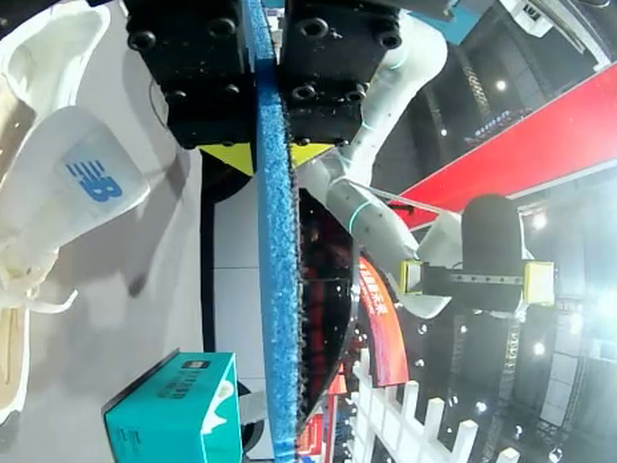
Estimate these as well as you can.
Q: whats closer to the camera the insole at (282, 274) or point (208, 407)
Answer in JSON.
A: {"result": "insole at (282, 274)"}
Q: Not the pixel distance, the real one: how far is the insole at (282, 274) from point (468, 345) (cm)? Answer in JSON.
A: {"result_cm": 622.1}
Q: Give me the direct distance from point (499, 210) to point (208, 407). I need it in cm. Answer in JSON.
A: {"result_cm": 41.9}
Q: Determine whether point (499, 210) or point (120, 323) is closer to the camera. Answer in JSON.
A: {"result": "point (499, 210)"}
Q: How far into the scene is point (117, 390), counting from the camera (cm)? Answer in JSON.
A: {"result_cm": 28.1}
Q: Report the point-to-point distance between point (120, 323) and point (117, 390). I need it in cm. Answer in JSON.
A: {"result_cm": 10.1}
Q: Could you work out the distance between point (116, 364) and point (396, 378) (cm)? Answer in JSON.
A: {"result_cm": 690.0}
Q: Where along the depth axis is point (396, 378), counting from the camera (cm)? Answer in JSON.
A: {"result_cm": 586.9}
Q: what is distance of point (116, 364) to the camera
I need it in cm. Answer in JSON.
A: {"result_cm": 29.5}
